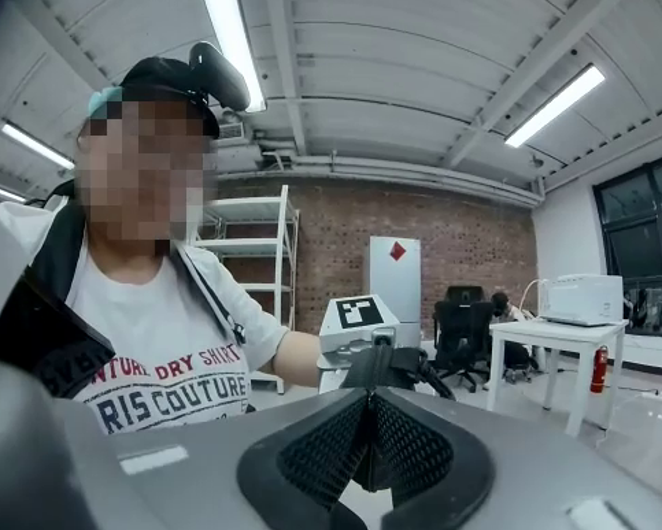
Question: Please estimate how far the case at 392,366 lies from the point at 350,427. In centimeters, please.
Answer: 5.1

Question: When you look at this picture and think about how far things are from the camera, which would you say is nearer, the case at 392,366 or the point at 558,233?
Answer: case at 392,366

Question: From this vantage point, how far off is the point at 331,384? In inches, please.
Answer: 7.3

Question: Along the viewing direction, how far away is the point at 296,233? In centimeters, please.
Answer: 254.9

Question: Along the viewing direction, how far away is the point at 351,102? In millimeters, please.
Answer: 1826

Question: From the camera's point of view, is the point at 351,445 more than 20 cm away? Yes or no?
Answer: No.

